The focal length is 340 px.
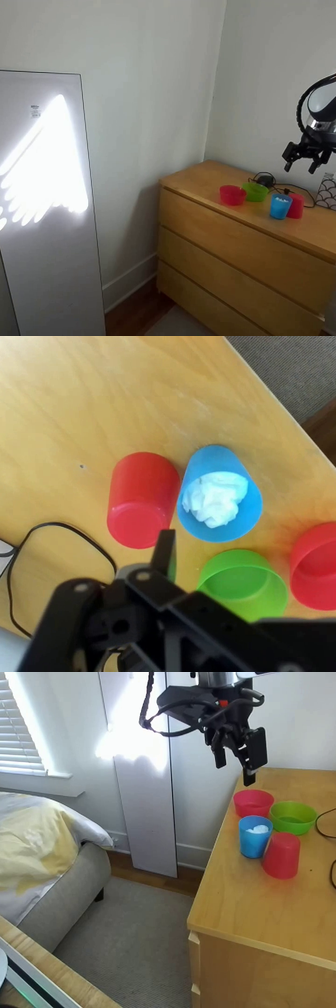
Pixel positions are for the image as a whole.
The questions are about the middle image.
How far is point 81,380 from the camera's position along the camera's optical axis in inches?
13.07

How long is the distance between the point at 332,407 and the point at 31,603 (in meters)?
1.05

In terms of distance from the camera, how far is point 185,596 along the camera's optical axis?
9.6 centimetres

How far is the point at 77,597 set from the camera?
4.09 inches

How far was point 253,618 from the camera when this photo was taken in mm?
458

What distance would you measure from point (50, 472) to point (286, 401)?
922 millimetres

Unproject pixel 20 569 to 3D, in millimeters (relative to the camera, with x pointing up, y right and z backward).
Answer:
(-85, -188, -461)

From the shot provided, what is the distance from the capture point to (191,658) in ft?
0.33

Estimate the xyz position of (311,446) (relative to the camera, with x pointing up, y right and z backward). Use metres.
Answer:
(0.063, 0.154, -0.357)

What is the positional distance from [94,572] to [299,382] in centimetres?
92.2

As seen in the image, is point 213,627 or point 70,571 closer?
point 213,627

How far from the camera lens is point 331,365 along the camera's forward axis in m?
1.03

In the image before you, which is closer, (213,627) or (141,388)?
(213,627)

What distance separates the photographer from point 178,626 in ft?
0.29

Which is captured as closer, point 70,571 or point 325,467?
point 325,467

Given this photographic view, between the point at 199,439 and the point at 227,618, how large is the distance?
0.29 metres

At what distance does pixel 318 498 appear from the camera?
39.0 centimetres
